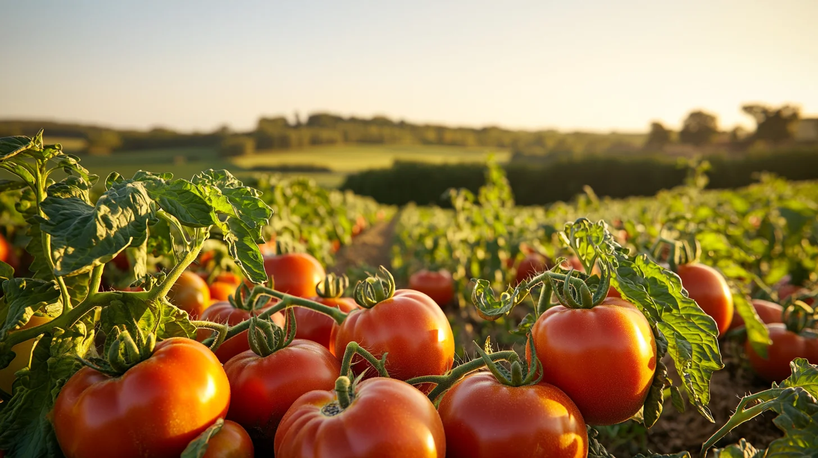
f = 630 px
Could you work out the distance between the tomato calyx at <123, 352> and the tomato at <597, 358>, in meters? about 0.301m
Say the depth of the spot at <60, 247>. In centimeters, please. about 34.2cm
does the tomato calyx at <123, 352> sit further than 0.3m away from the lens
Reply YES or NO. YES
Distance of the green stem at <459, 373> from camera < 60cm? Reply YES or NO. YES
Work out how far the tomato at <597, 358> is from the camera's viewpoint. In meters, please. about 0.412m
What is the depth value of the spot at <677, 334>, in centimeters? about 44.1cm
